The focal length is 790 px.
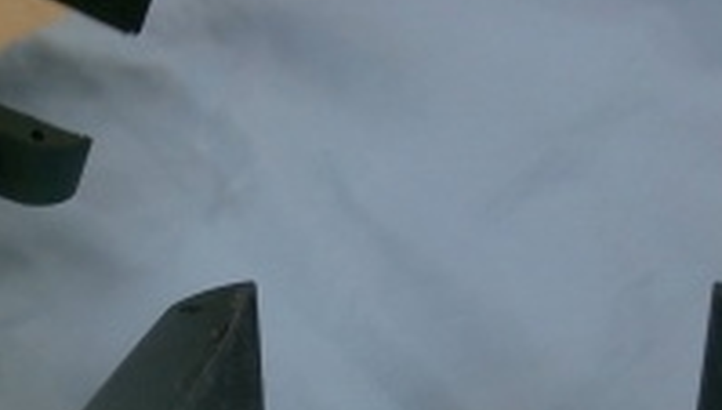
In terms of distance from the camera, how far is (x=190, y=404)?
75 mm

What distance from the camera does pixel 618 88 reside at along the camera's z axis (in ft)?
0.709

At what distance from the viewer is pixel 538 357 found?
17.9cm

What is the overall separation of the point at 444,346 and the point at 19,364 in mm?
120

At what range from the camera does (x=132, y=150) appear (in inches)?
10.64

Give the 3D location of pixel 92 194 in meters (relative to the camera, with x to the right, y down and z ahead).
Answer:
(-0.086, -0.003, 0.261)

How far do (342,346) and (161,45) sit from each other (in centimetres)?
15.6

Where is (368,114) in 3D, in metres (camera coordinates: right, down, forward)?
(0.003, -0.027, 0.243)

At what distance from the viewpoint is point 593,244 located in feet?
0.626

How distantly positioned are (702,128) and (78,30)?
237 millimetres

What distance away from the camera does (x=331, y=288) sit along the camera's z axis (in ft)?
0.684

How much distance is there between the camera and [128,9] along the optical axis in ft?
0.822

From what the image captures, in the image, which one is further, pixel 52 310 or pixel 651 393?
pixel 52 310

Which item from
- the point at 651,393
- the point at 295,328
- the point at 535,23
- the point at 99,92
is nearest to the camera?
the point at 651,393

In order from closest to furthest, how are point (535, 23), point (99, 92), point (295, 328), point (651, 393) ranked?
point (651, 393), point (295, 328), point (535, 23), point (99, 92)

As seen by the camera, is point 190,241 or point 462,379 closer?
point 462,379

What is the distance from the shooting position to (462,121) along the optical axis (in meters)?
0.228

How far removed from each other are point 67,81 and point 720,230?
233 mm

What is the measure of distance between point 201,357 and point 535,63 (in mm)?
174

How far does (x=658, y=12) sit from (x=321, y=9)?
0.115 meters

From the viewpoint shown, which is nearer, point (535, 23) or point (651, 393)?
point (651, 393)

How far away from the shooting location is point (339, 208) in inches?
8.82

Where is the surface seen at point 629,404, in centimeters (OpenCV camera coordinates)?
(5.9, 4.4, 16.6)
